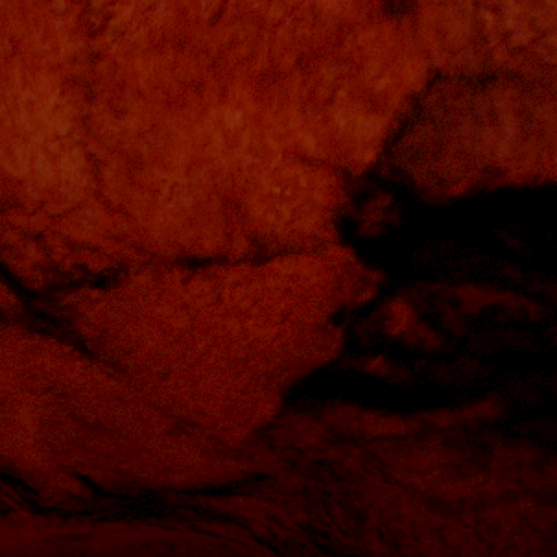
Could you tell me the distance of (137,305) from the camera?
9.10 feet

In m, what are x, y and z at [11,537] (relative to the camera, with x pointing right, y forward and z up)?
(-1.70, 3.57, -1.65)

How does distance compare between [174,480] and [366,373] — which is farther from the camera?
[174,480]

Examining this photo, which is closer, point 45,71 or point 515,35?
point 45,71

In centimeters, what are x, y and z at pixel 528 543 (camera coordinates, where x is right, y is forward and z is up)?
(149, 357, -160)

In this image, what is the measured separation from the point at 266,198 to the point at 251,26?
681 mm

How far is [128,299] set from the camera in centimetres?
276

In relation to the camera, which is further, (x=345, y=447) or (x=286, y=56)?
(x=345, y=447)

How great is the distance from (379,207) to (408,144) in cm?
29

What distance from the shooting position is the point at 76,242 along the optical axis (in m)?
2.61

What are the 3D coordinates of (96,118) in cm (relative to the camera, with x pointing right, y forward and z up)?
(-74, 238, 64)

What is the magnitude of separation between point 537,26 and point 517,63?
0.49 feet

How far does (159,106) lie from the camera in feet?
7.84

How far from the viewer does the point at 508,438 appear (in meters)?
3.19

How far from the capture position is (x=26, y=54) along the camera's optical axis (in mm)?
2258

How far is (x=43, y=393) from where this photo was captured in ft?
9.84

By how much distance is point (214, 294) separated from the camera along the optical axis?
276cm

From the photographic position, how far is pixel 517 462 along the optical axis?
128 inches

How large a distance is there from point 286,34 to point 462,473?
8.13 feet

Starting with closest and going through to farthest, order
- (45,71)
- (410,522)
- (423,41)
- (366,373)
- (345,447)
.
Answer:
(45,71) → (423,41) → (366,373) → (345,447) → (410,522)

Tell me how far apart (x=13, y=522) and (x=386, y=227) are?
2863 mm

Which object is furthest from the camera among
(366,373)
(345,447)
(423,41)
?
(345,447)

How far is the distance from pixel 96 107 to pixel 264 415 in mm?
1719
